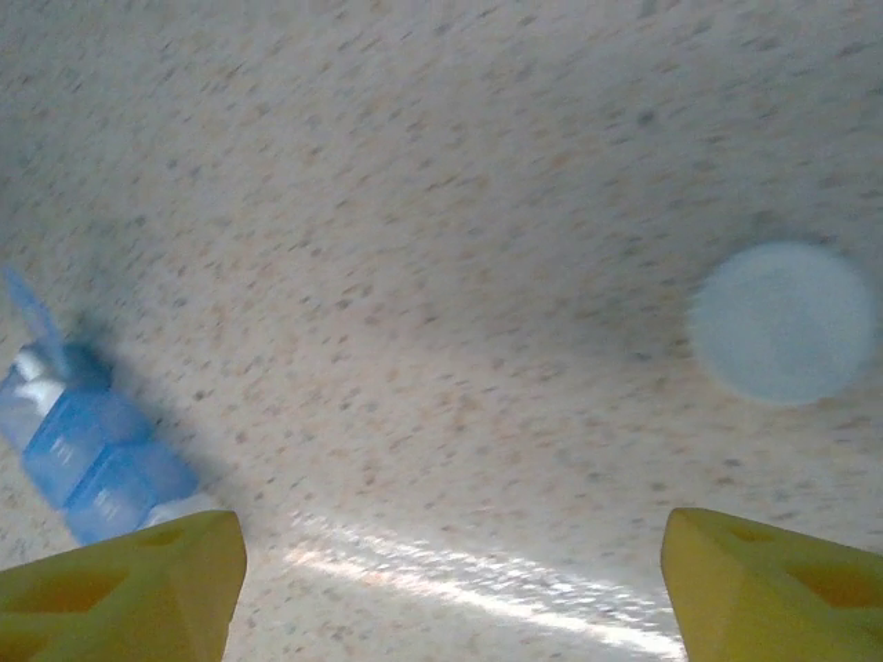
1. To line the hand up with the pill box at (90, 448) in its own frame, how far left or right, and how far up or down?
left: 13.1cm; down: 5.1cm
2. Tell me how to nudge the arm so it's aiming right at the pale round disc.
right: 8.9cm; up: 1.2cm
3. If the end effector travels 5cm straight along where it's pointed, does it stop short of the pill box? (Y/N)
Y
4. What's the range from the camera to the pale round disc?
14.3cm
